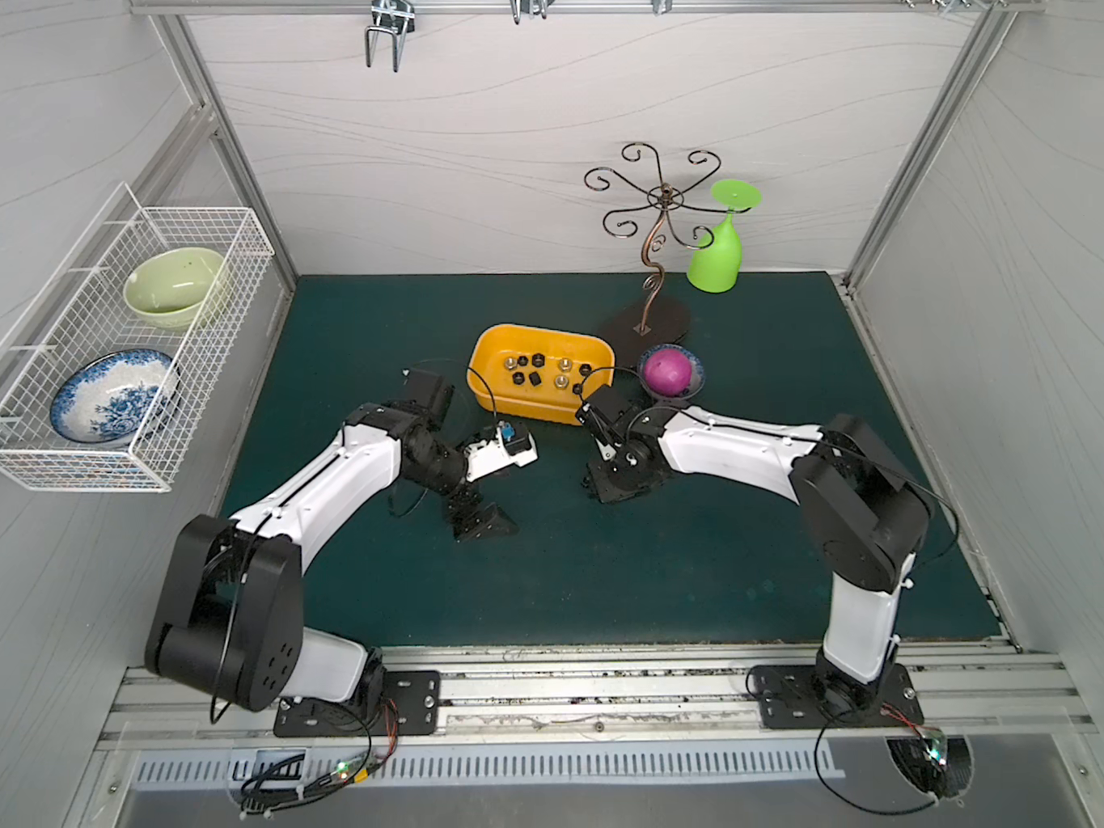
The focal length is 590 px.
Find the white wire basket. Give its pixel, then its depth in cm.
(97, 386), 64.4 cm
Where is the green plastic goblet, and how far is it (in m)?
(712, 268), 0.957 m
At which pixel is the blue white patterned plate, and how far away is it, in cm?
(118, 398), 65.5 cm
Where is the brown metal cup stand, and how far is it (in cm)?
(666, 200), 90.3 cm
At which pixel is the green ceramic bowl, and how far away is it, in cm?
(167, 291), 72.7 cm
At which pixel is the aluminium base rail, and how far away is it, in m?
(496, 697), 0.764 m
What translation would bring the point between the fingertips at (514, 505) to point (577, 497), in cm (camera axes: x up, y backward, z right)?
-2.1, -11.6, 9.1
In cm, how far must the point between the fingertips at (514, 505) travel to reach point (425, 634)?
21.1
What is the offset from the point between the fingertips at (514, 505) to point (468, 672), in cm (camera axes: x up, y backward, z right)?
-21.1, 3.3, -5.9
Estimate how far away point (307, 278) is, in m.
1.25
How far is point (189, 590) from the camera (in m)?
0.44
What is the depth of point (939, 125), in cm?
97.3
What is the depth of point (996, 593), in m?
0.89
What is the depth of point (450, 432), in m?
0.75
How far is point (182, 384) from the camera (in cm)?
62.7
